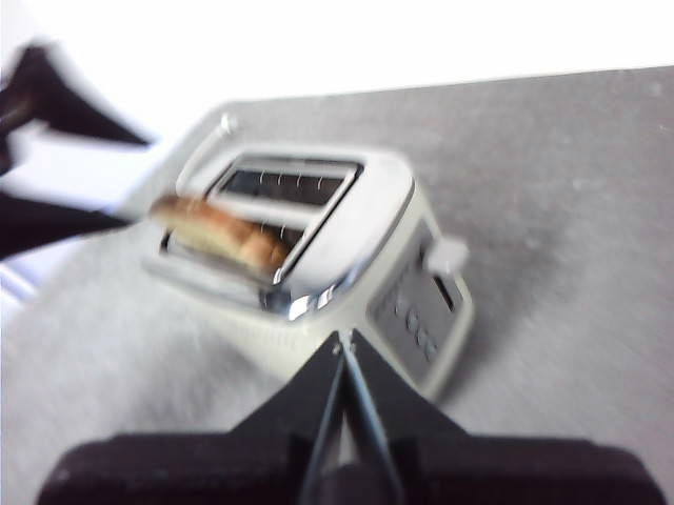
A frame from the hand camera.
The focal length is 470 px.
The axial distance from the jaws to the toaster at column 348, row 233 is 18.3 centimetres.
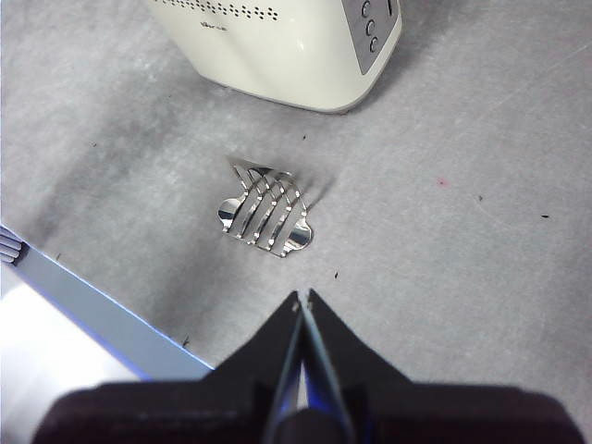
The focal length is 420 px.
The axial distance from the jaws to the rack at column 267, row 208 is 31.2 centimetres.
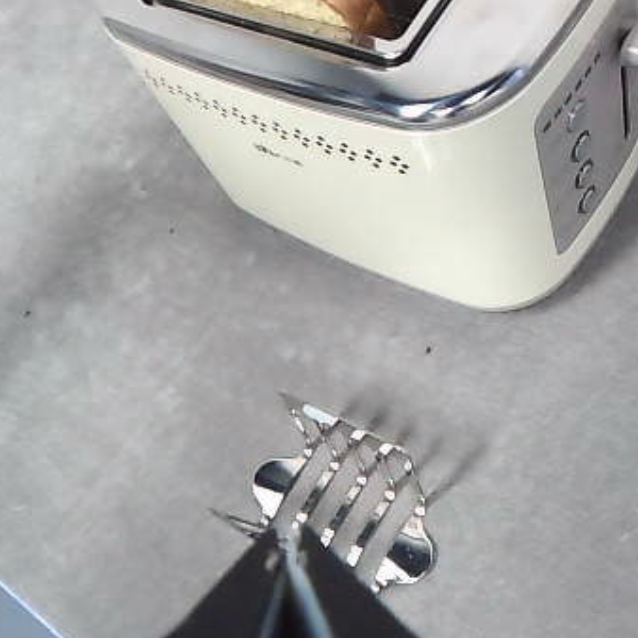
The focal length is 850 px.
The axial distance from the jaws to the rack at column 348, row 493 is 30.8 centimetres.
